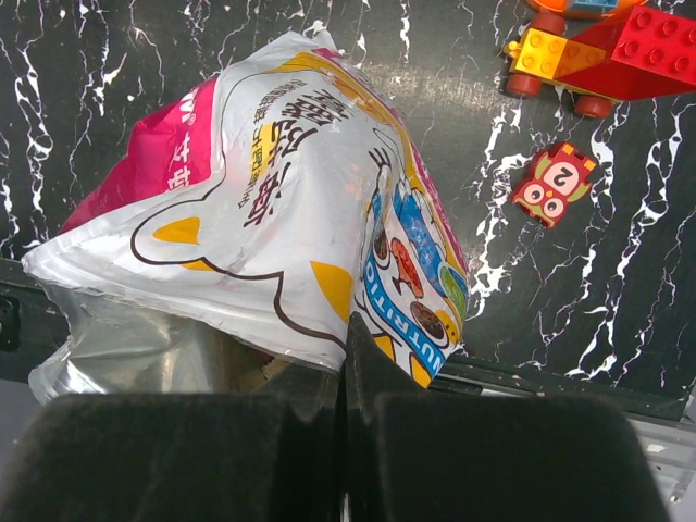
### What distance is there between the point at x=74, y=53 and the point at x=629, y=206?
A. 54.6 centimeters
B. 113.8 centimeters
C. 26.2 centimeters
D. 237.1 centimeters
A

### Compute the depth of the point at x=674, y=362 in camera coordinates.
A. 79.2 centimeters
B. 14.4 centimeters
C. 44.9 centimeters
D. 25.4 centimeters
C

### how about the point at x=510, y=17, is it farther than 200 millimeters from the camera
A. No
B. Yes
B

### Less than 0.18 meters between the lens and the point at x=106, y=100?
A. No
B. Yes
A

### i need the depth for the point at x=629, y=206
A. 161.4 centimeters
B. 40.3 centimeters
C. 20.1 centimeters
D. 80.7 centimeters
B

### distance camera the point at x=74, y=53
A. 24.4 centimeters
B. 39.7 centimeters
B

